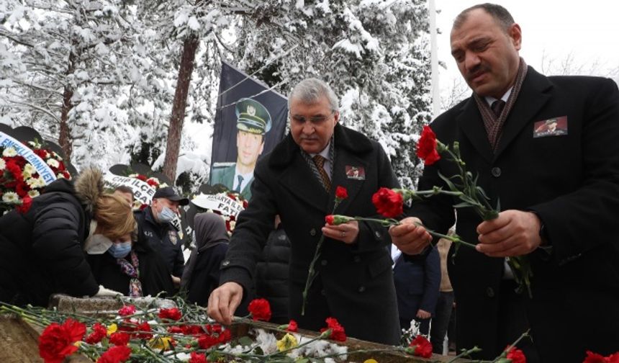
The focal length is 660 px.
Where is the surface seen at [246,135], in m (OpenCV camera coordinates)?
(-0.97, -0.71, 10.13)

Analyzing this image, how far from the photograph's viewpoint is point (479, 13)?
7.02 ft

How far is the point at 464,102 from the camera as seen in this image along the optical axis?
238 centimetres

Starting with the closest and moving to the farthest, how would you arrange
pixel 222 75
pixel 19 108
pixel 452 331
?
pixel 452 331 → pixel 222 75 → pixel 19 108

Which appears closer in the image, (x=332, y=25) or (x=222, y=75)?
(x=222, y=75)

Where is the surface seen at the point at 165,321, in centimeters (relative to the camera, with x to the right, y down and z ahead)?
(-56, 54, 256)

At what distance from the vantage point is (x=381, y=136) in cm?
1848

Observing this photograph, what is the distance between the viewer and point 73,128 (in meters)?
15.9

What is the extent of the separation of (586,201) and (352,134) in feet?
4.85

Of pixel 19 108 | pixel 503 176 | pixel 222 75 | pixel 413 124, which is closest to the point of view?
pixel 503 176

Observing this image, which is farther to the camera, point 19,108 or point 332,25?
point 19,108

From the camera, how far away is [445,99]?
32406 mm

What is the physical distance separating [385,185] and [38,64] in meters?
15.0

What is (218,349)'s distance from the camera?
79.1 inches

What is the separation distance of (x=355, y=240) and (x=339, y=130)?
61cm

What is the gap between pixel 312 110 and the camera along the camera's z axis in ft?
9.61

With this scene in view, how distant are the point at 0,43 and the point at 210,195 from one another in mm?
7991

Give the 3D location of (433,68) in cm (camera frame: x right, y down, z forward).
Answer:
(253, -229, 1343)

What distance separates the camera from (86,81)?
1533cm

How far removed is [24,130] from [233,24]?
10.4m

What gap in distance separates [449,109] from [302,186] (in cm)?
85

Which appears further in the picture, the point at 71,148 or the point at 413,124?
the point at 413,124

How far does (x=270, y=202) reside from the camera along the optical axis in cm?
312
